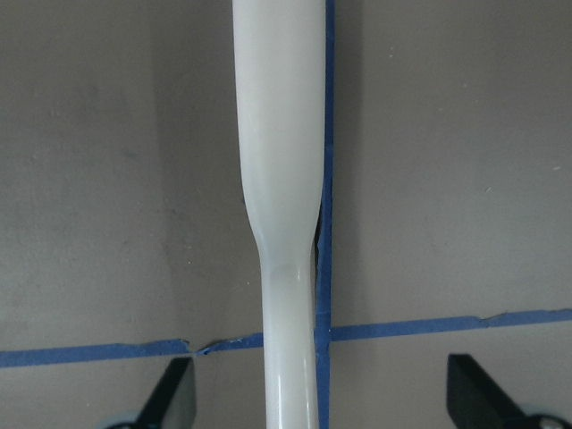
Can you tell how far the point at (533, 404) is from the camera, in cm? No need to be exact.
About 30 centimetres.
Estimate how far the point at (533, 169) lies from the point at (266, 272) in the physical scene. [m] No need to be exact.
About 0.19 metres.
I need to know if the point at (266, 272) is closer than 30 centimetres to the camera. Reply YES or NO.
YES.
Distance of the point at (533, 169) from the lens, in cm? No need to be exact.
About 26 centimetres.
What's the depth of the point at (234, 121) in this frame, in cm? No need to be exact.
About 23 centimetres.
